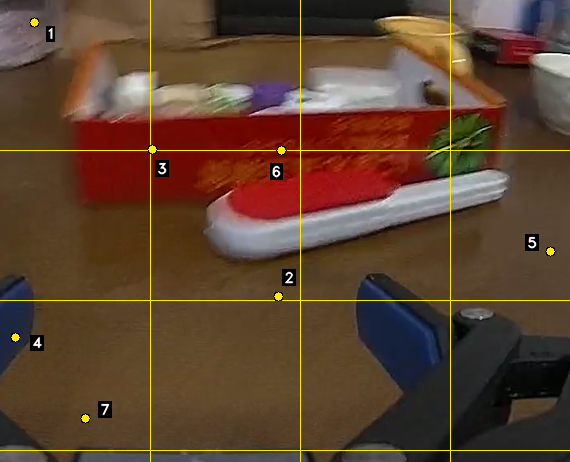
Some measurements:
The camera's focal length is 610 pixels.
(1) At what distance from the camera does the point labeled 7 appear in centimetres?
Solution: About 26.3 cm.
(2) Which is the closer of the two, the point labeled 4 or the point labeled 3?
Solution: The point labeled 4.
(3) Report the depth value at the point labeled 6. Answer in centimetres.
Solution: About 42.5 cm.
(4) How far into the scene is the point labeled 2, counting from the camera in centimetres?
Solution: About 35.4 cm.
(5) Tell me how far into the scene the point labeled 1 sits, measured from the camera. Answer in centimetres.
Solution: About 71.2 cm.
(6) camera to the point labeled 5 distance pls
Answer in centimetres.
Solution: About 40.8 cm.
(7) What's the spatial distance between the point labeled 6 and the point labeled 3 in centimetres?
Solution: About 9.0 cm.
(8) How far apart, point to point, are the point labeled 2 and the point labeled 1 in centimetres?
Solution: About 56.8 cm.
